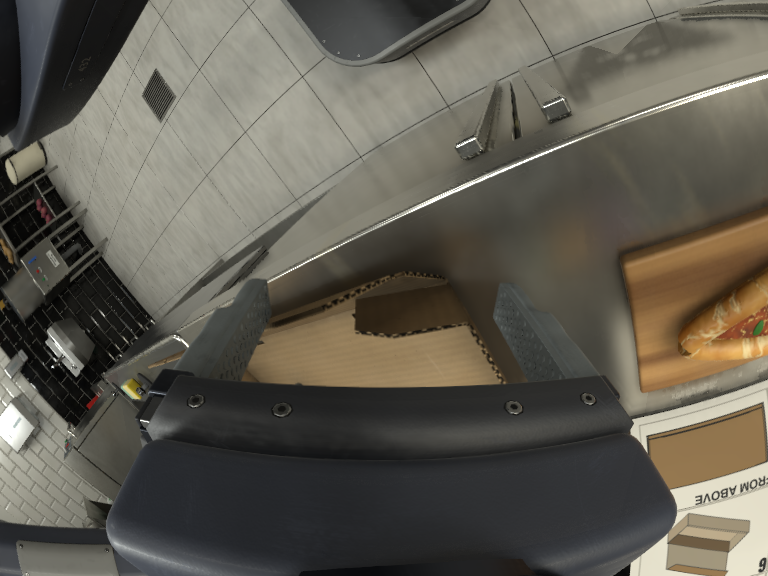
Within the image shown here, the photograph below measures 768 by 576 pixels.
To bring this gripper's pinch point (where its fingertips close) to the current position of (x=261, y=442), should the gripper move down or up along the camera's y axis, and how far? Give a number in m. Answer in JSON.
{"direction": "down", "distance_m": 0.025}

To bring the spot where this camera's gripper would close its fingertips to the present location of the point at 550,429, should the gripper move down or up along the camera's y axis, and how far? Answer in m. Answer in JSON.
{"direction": "down", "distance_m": 0.025}

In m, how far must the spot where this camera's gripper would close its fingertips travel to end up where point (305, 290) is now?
0.13

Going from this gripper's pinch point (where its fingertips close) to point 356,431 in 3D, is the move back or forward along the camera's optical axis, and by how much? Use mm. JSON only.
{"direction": "back", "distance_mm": 100}

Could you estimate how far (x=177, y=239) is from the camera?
70.69 inches

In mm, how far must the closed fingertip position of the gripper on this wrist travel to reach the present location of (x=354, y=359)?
157

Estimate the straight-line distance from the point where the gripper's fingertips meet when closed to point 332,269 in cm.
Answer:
9.5

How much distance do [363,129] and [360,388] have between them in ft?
3.74

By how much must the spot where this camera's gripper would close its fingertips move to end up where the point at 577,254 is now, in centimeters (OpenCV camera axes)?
(11.1, -2.5, 1.4)

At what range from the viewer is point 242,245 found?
1.63m

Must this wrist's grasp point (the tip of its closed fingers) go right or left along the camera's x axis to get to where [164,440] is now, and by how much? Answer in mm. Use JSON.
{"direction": "left", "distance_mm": 45}

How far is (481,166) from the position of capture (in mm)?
181

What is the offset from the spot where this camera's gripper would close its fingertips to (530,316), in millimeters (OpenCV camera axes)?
(60, 6, -31)

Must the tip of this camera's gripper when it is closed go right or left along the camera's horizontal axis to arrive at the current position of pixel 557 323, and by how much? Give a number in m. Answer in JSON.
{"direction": "right", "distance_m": 0.070}

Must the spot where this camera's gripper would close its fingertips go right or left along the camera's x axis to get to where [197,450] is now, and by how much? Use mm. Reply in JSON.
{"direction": "left", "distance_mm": 36}

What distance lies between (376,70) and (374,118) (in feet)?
0.54

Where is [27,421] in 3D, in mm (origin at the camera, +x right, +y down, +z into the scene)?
(-2641, 989, 1430)

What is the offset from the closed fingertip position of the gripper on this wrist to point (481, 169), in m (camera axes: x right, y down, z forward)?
(0.053, -0.070, 0.012)

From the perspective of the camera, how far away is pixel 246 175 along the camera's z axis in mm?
1344

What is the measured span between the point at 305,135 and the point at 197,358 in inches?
47.89
